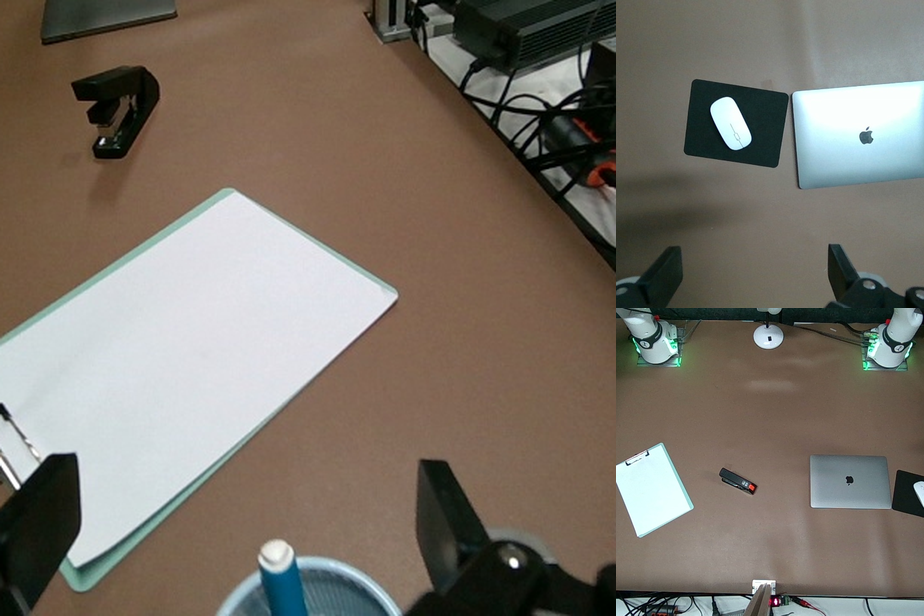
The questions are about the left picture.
> Are the gripper fingertips closer than 0.039 meters to the blue marker near (278, 587)? (Y/N)
N
